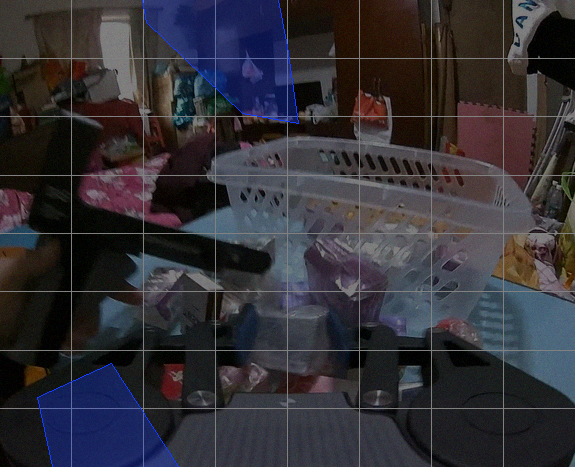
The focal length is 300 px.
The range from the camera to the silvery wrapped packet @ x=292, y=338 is 0.12 m.
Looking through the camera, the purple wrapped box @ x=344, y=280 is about 0.19 m away.
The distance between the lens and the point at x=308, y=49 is 2.81 m.
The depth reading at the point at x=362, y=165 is 0.38 m.
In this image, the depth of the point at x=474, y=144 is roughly 2.13 m.
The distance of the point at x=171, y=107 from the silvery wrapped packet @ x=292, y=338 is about 3.68 m.
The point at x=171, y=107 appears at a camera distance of 3.16 m.
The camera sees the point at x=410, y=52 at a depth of 1.86 m.
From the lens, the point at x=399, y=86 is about 2.03 m away.
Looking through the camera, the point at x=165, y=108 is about 3.23 m away.
